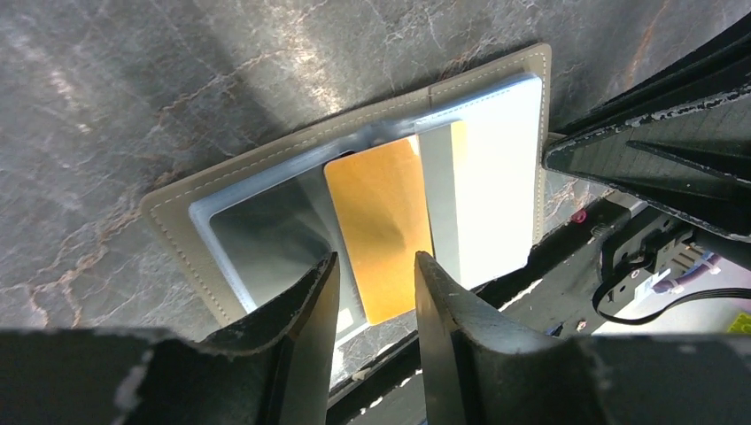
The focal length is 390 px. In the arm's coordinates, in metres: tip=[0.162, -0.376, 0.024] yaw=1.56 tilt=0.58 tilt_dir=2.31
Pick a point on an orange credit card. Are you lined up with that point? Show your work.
Orange credit card: at (374, 177)
Spot straight below the gripper: (369, 252)
Gap right in the image ≈ 0.003 m
Gap up in the image ≈ 0.032 m
Image right, in the arm's axes = (cos(yaw), sin(yaw)) = (cos(1.56), sin(1.56)) = (0.011, 1.000)
Image up, in the arm's axes = (-sin(yaw), cos(yaw)) = (-1.000, 0.011)
Move = gap right * image right + gap up * image up = 0.003 * (0.011, 1.000) + 0.032 * (-1.000, 0.011) = (-0.032, 0.003) m
New position = tip + move = (0.162, -0.376) + (-0.032, 0.003) = (0.130, -0.373) m
Distance to move = sqrt((-0.032)^2 + 0.003^2) = 0.032 m
Lined up (within 0.02 m)? 0.032 >= 0.02, so no
